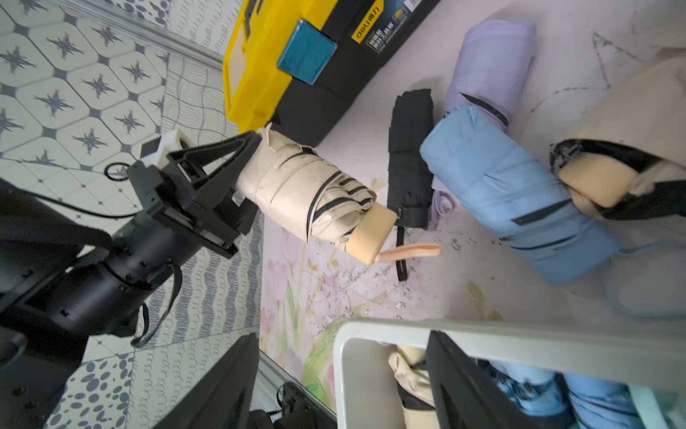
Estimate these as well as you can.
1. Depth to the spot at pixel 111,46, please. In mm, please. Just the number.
543
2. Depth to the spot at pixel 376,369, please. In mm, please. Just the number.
208
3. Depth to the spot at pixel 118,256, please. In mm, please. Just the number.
193
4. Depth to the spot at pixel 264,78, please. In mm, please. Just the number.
338
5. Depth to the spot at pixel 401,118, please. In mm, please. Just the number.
295
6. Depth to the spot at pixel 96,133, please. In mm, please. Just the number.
513
